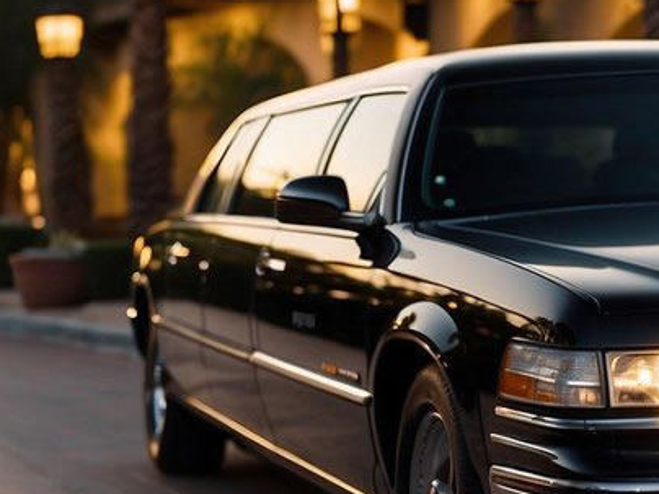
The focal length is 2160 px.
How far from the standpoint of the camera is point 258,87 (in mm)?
34903

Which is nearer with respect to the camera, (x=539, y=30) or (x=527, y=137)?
(x=527, y=137)

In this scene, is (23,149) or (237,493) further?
(23,149)

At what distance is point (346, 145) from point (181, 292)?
224 cm

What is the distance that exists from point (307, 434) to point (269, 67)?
27647 millimetres

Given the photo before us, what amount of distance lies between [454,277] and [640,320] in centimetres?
92

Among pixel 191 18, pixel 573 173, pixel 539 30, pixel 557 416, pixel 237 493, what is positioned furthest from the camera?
pixel 191 18

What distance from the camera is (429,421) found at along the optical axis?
6.49 meters

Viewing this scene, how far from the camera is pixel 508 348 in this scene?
5766 millimetres

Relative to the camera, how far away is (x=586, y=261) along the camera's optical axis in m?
5.86

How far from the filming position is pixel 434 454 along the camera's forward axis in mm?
6518

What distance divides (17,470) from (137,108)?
1788cm

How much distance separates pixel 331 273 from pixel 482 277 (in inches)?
56.3

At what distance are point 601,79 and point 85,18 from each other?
107 ft

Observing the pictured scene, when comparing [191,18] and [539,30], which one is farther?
[191,18]

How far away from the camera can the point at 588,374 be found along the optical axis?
18.0 feet

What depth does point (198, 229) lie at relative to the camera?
9890 millimetres

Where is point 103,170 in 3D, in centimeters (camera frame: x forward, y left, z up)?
(4314, 451, 153)

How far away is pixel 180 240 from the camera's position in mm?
10227

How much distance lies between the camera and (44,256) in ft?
92.2

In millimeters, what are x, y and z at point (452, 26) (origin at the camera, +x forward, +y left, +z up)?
(29880, -1704, 3048)

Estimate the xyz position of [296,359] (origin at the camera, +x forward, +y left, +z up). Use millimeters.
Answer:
(7874, 122, -409)

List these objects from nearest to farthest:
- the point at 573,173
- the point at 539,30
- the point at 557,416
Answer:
the point at 557,416, the point at 573,173, the point at 539,30
